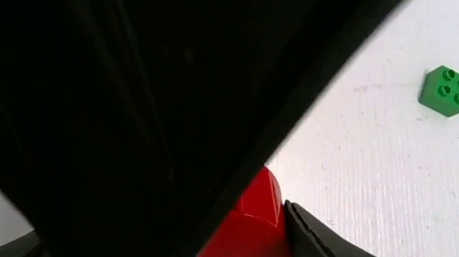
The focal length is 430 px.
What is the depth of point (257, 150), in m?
0.06
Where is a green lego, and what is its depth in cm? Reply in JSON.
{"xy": [444, 94], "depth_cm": 36.5}
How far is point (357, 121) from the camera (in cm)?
36.1
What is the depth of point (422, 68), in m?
0.38
